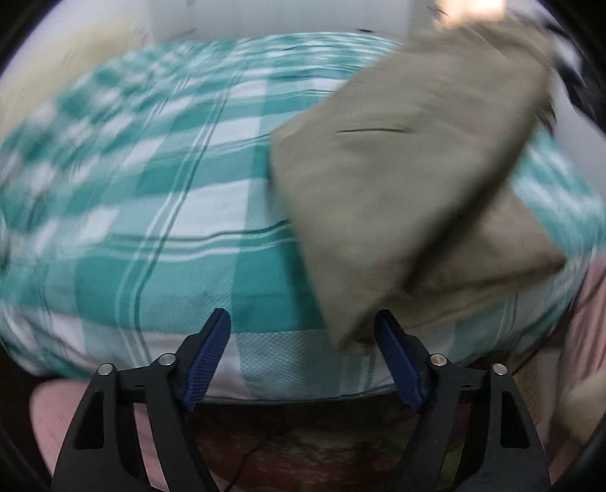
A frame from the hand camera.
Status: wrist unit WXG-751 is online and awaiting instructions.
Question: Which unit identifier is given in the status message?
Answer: The unit identifier given is WXG-751.

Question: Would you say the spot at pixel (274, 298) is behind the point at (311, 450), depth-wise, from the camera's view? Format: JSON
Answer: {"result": false}

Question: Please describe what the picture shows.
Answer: A gripper with two dark fingers with blue pads is positioned in front of a folded tan-grey cloth item, which lies partly raised over a surface covered in teal and white plaid fabric.

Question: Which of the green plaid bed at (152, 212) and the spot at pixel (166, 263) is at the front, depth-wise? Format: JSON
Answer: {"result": "spot at pixel (166, 263)"}

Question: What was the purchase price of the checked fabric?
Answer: The price of the checked fabric cannot be determined from the photo.

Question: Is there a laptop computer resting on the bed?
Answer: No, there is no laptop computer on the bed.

